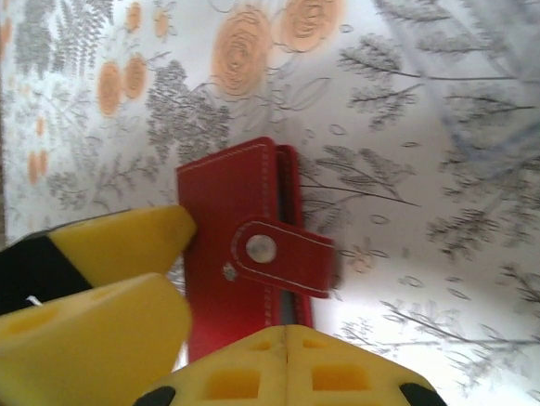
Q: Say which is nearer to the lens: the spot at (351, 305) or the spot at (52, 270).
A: The spot at (351, 305).
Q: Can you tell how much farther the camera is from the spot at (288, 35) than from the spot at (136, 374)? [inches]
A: 3.2 inches.
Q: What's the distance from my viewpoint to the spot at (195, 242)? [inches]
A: 6.9 inches.
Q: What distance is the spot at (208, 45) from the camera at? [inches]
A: 7.4 inches.
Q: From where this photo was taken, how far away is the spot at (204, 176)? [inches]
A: 6.7 inches.
